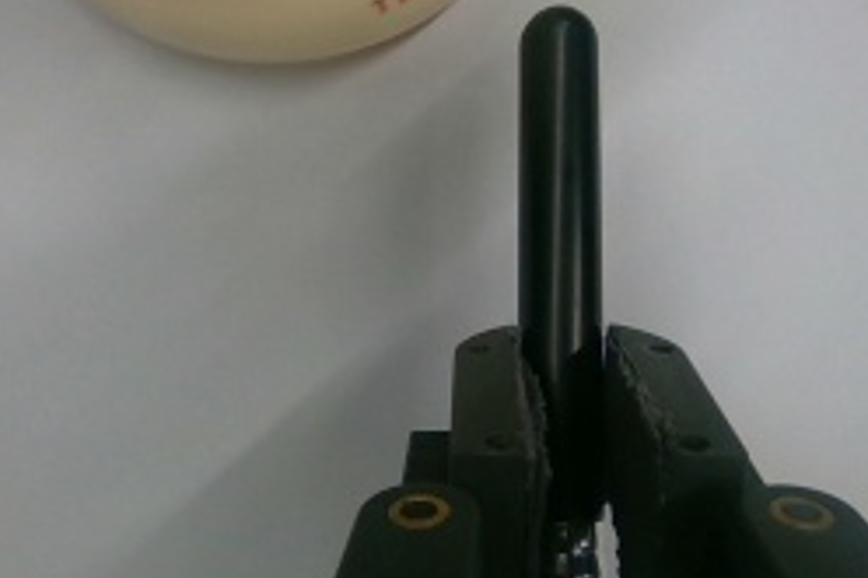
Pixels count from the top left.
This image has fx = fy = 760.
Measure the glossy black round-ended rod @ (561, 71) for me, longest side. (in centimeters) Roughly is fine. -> approx. 6 centimeters
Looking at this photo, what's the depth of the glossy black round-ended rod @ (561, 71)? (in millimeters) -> approx. 91 millimeters
